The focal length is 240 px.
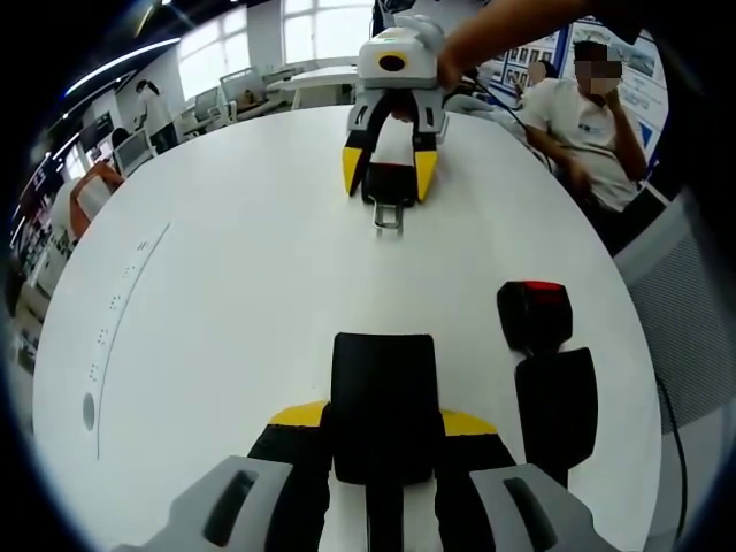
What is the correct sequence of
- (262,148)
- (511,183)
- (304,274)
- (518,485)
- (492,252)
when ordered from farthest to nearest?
(262,148), (511,183), (492,252), (304,274), (518,485)

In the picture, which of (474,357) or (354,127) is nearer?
(474,357)

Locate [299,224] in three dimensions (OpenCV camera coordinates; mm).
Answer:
(-70, -65, 200)

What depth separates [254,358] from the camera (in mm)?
135

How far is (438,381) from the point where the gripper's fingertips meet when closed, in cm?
3.7

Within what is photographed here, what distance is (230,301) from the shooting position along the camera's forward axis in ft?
0.510

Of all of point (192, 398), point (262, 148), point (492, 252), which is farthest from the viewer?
point (262, 148)

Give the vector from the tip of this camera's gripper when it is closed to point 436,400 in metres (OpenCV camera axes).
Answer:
(0.021, -0.014, -0.016)

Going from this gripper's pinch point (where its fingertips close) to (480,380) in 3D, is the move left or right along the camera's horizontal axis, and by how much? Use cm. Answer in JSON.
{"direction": "right", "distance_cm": 5.7}

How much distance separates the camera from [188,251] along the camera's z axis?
0.183 metres

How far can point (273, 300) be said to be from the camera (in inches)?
6.20

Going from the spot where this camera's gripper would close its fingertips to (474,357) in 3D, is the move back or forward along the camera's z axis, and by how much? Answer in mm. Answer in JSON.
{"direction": "forward", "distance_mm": 25}

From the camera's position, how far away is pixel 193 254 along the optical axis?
18.1cm

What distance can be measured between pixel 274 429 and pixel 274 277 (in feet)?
0.383

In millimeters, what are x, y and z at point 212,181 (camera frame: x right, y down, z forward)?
(-240, -169, 259)

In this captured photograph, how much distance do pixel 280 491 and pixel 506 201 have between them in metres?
0.305

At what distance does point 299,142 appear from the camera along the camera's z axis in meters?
0.316

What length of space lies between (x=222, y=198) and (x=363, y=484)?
308mm

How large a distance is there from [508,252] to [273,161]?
1.028 feet

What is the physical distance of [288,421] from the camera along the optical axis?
0.087 meters

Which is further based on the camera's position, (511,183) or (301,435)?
(511,183)

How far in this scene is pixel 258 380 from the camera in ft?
0.418

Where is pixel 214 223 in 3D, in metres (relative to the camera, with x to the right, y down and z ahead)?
(-0.172, -0.079, 0.204)

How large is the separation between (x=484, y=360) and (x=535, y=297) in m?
0.051

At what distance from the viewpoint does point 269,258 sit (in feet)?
0.586

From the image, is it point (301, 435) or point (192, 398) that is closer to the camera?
point (301, 435)

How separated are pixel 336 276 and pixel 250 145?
0.360 m
